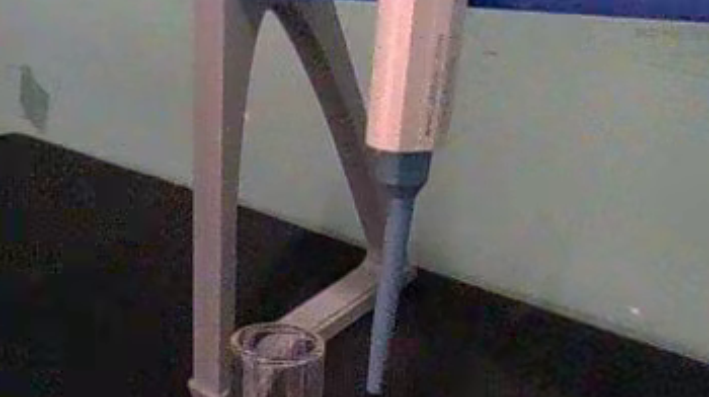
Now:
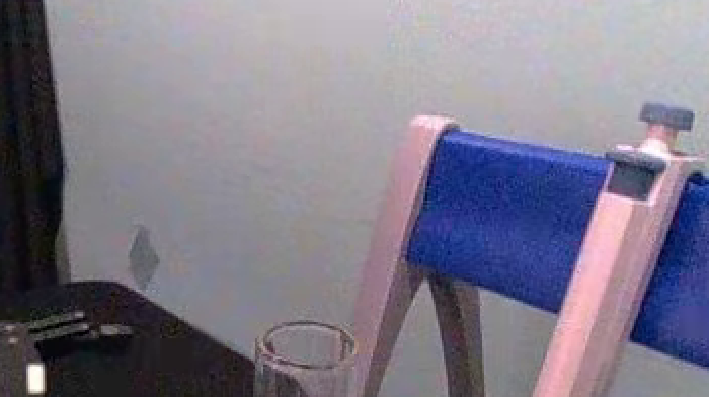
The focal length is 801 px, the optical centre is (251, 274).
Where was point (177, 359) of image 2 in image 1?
[80, 192]
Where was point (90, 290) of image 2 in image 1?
out of view
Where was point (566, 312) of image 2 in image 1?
out of view
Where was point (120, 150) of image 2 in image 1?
out of view
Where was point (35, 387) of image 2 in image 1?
out of view
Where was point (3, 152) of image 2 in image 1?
out of view
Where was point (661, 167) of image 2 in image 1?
out of view
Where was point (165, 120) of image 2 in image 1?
out of view
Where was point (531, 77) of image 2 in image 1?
out of view
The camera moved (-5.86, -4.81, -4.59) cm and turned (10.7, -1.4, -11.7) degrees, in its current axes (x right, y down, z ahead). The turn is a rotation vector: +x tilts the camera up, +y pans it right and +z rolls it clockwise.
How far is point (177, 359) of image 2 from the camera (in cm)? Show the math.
Same point in image 1: (80, 192)
Lens distortion: small
With the camera's turn undone = (80, 192) rotated by (-10.7, 1.4, 11.7) degrees = (106, 310)
Parallax in x = 106 − 177 = -71 px
Pixels from centre = 106 − 251 = -145 px
Depth = (focal length × move right − pixels from centre × move ahead) ÷ parallax = (801 × (-5.86) − (-145) × (-4.59)) ÷ (-71) = (-4693.86 − 665.55) ÷ (-71) = -5359.41 ÷ (-71) = 75.5 cm
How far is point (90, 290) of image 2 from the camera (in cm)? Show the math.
Same point in image 1: out of view, so can't triangulate
Depth by eye ≈ 93.0 cm
